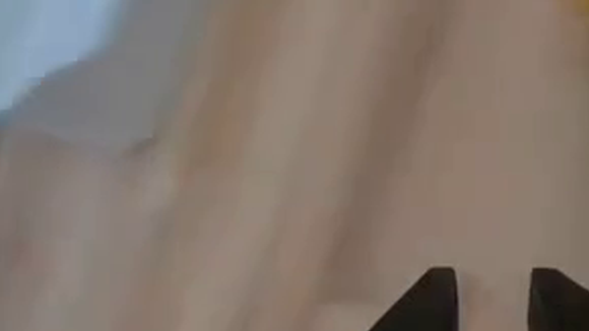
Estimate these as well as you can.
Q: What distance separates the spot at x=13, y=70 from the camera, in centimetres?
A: I'd say 41.6 cm.
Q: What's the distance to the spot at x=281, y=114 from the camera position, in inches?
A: Roughly 12.9 in.
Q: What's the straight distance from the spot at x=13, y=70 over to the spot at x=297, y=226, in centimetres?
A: That's roughly 20.8 cm.
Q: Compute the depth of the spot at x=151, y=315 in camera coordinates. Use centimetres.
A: Looks like 33.6 cm.
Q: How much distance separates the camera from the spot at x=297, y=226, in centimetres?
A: Close to 30.8 cm.
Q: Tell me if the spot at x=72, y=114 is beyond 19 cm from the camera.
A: yes
